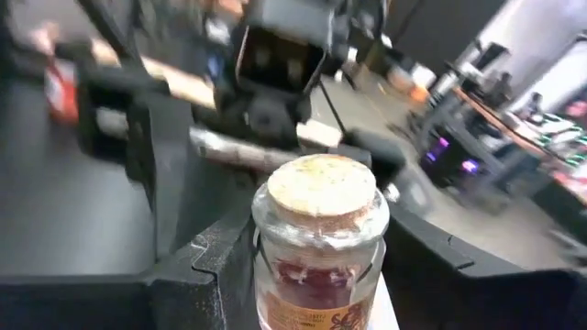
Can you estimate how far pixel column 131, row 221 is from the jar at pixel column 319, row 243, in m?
About 0.325 m.
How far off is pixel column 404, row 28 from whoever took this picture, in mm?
About 4651 mm.
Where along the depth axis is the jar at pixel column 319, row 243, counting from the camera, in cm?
About 7.5 cm.
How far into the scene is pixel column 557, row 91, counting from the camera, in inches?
About 139.3 in.
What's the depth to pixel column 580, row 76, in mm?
About 3431 mm.
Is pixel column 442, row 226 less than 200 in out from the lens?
Yes.
